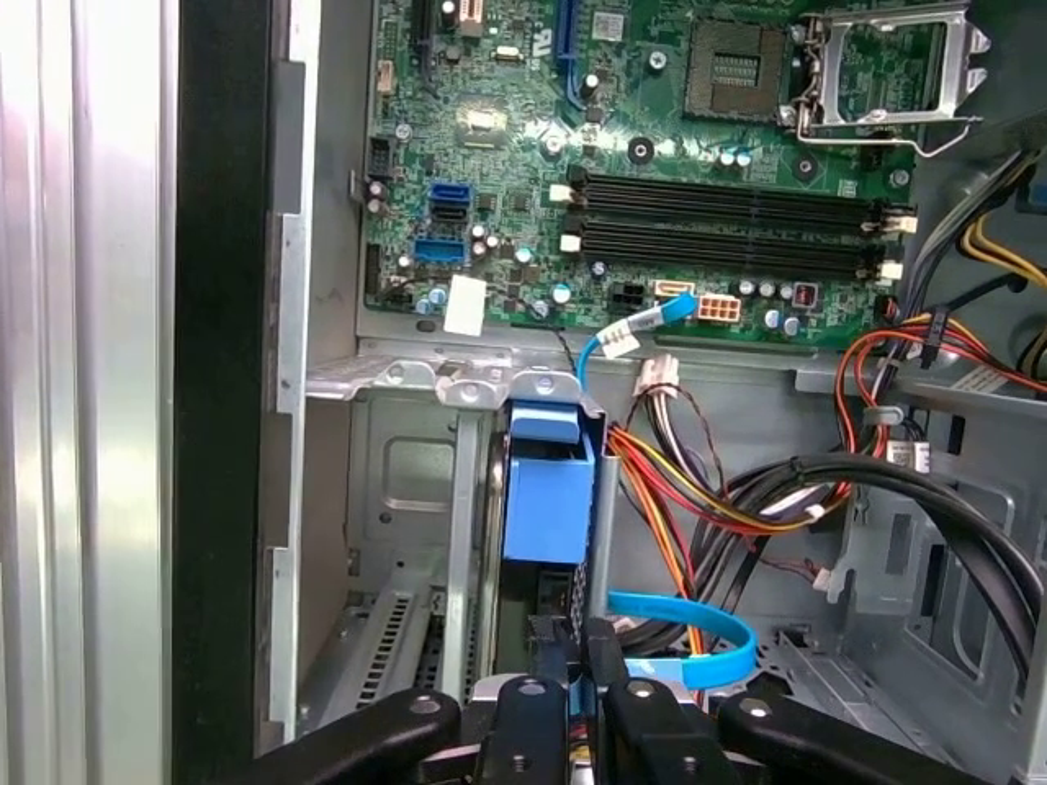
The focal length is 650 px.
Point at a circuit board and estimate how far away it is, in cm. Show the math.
Location: (481, 115)
Edge pixels: (368, 158), (909, 177)
Size in the image = sqrt((909 - 368)^2 + (177 - 158)^2) = 541 px
Physical size: about 24.3 cm
Distance = focal length * physical size / size in the image = 650 * 24.3 / 541 = 29.2 cm
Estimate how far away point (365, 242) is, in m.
0.29
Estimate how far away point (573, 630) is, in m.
0.16
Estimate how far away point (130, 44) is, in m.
0.29
